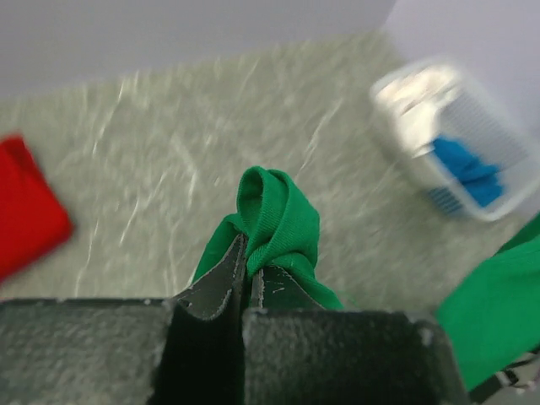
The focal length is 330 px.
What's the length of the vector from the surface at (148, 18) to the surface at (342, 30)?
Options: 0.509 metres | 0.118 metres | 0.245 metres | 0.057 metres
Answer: 0.509 metres
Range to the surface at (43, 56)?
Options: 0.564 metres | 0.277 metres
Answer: 0.564 metres
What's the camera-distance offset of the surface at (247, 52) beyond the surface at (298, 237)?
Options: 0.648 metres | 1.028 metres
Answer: 0.648 metres
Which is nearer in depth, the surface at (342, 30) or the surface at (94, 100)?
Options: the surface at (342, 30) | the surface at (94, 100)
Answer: the surface at (94, 100)
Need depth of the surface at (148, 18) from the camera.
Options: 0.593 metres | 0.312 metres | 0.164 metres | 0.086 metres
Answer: 0.593 metres
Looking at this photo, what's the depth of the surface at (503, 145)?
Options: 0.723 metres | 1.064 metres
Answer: 0.723 metres
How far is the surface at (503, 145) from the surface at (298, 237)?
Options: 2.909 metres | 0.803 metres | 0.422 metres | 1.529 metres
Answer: 0.803 metres
